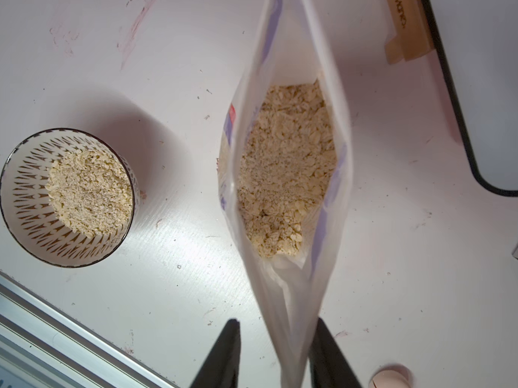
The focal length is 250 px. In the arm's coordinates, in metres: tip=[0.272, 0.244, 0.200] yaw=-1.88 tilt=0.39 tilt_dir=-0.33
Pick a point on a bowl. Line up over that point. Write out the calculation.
Bowl: pixel (27, 209)
Going straight down, the gripper lands at: (272, 334)
Offset right in the picture ≈ -0.224 m
Offset up in the picture ≈ 0.021 m
Picture right, in the arm's axes = (cos(yaw), sin(yaw)) = (cos(-1.88), sin(-1.88)) = (-0.304, -0.953)
Picture up, in the arm's axes = (-sin(yaw), cos(yaw)) = (0.953, -0.304)
Move = offset right × picture right + offset up × picture up = -0.224 × (-0.304, -0.953) + 0.021 × (0.953, -0.304) = (0.088, 0.207) m
New position = tip + move = (0.272, 0.244) + (0.088, 0.207) = (0.360, 0.451) m
Length of the move = √(0.088² + 0.207²) = 0.225 m
Lined up before the move (within 0.02 m)? 0.225 ≥ 0.02, so no
